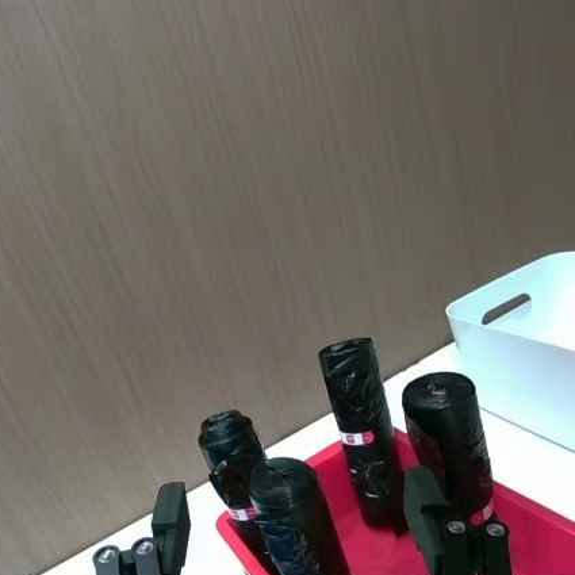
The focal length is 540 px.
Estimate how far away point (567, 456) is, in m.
0.484
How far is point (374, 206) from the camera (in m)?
0.651
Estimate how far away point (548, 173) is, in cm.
78.1
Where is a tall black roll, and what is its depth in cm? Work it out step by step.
Location: (348, 361)
Edge pixels: (343, 342), (389, 525)
Size in the image = sqrt((389 - 343)^2 + (525 - 342)^2) = 189 px
Actual size: about 16.2 cm
Distance from the camera = focal length * actual size / size in the image = 540 * 16.2 / 189 = 46.3 cm
